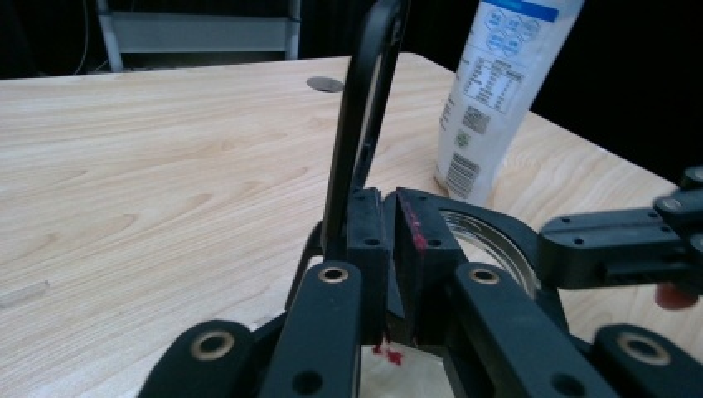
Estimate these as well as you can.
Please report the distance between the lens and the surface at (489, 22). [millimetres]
246 millimetres
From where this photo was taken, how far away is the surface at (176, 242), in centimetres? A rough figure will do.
23 centimetres
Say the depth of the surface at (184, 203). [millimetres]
254 millimetres
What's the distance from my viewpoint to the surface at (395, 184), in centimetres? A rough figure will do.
32 centimetres
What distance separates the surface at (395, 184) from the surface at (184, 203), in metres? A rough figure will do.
0.17 metres
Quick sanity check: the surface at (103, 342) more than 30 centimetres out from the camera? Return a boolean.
False
